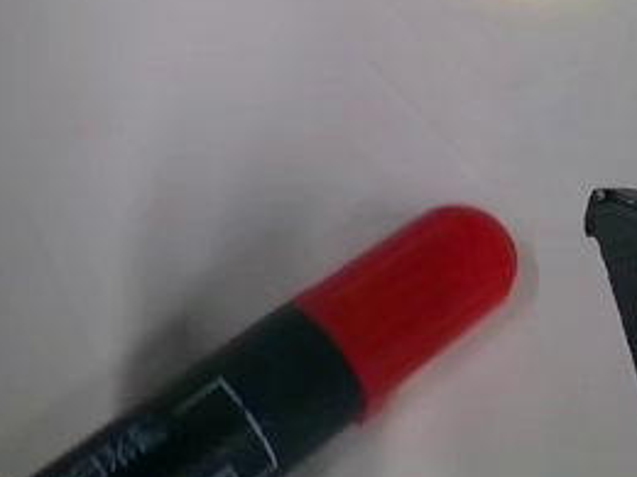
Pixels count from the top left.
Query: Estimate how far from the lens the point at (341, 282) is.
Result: 13.7 centimeters.
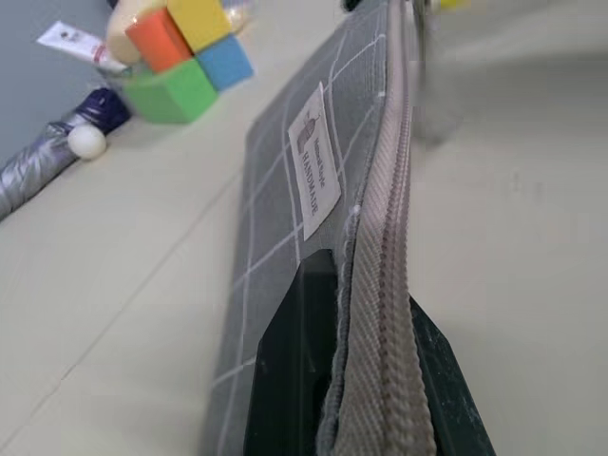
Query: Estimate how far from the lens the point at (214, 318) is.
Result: 18.7 centimeters.
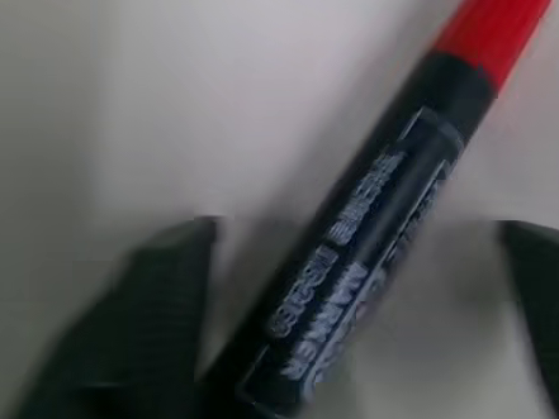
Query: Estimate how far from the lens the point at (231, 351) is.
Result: 8.5 centimeters.
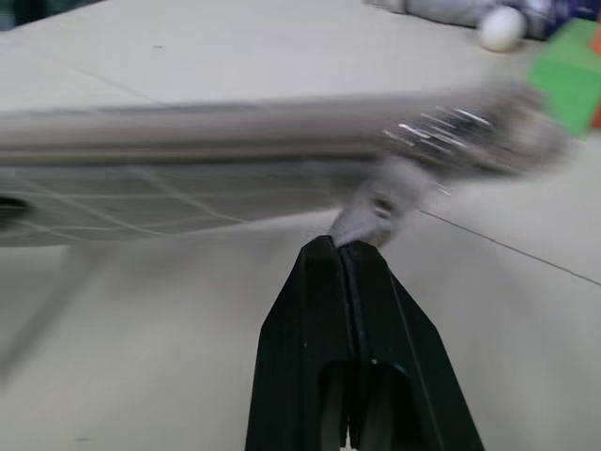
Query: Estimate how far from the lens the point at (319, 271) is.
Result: 7.3 centimeters.
